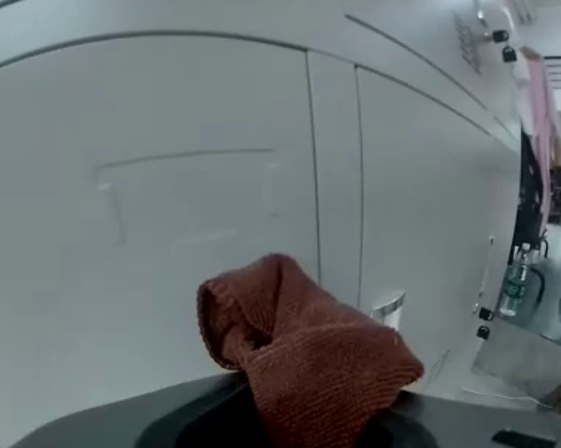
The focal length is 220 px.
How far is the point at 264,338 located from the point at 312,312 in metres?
0.024

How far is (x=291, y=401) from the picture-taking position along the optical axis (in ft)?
0.203

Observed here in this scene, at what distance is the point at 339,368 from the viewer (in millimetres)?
64

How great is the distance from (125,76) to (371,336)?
13.1 cm

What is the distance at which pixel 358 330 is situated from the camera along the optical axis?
0.073m

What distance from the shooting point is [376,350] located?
67mm

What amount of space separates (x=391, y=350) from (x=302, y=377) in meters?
0.033

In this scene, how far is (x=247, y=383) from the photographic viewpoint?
71 millimetres

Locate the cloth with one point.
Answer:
(309, 370)

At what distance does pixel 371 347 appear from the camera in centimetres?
6.8

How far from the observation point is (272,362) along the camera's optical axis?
0.071 metres

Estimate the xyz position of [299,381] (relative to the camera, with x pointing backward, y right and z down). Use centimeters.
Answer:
(-6.5, 0.7, 5.4)

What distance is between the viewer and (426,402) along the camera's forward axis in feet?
0.171

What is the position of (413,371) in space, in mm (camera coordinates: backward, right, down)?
(-61, 48, 50)

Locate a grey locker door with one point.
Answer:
(95, 230)

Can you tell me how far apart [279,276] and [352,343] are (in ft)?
0.138
